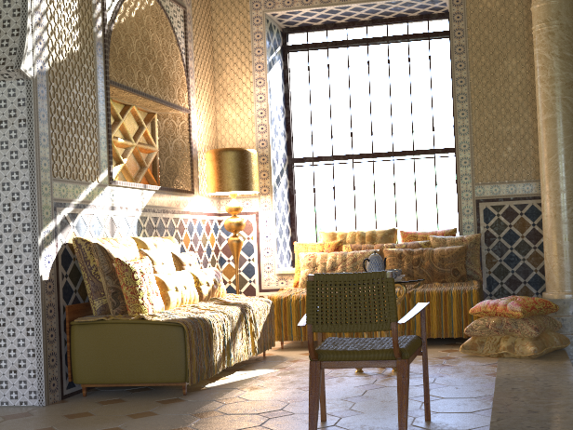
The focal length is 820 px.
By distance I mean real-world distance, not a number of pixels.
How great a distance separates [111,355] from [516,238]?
6161 millimetres

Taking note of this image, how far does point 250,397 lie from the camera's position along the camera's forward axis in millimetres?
7759

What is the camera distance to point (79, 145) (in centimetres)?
887

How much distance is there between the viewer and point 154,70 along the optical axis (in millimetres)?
10792

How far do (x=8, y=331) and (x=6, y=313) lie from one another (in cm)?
18

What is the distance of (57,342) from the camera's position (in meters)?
8.26

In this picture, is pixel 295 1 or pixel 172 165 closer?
pixel 172 165

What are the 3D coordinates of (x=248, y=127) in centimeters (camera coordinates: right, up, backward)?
(-57, 133, -1275)

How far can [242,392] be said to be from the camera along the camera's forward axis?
8.09 metres

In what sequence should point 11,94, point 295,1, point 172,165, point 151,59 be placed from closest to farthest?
1. point 11,94
2. point 151,59
3. point 172,165
4. point 295,1

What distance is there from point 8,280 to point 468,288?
18.4ft

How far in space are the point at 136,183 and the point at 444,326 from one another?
4275mm

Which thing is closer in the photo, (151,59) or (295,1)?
(151,59)

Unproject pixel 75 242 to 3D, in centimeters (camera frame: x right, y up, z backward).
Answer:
(-212, -28, -856)

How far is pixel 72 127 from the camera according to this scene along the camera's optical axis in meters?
8.74

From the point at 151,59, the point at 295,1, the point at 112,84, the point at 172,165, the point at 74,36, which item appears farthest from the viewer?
the point at 295,1

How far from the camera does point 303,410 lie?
23.0ft

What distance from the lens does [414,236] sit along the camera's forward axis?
467 inches

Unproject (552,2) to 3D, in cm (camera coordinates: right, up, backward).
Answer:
(351, 281, -1067)

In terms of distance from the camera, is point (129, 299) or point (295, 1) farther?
point (295, 1)

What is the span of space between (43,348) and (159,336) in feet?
3.50

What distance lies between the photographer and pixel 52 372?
26.7 feet

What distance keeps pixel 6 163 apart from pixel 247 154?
13.7 feet
